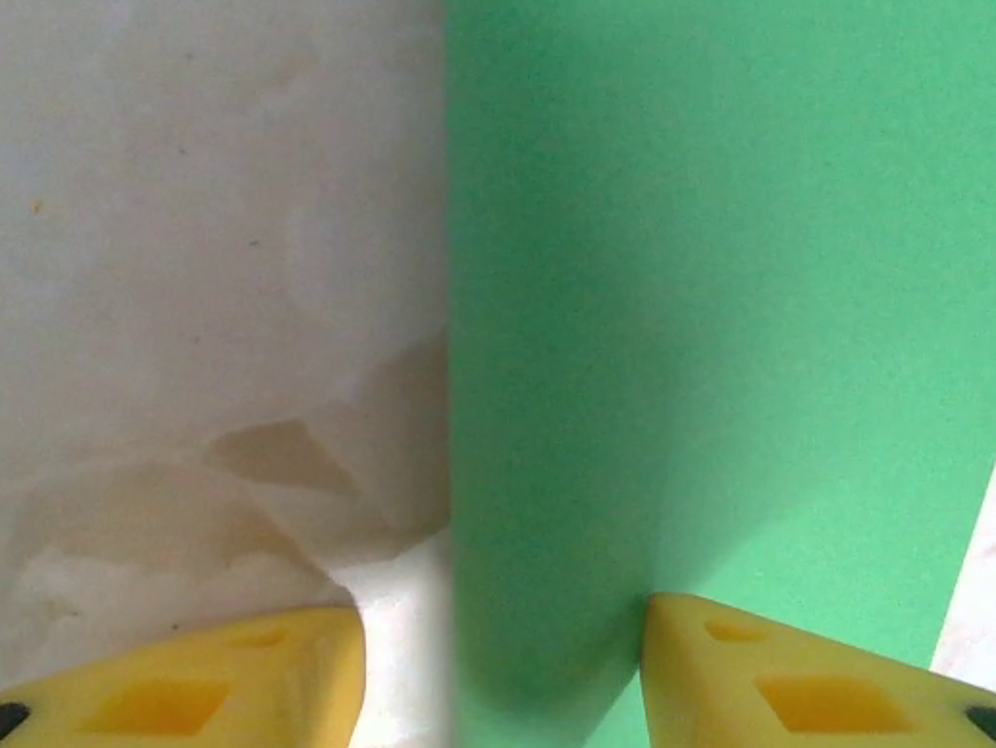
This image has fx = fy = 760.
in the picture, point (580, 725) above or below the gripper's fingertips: below
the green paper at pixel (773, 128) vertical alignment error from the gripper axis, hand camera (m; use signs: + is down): -0.058
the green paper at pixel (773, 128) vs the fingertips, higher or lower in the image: higher
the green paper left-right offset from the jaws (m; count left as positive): -0.030
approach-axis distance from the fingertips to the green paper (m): 0.014
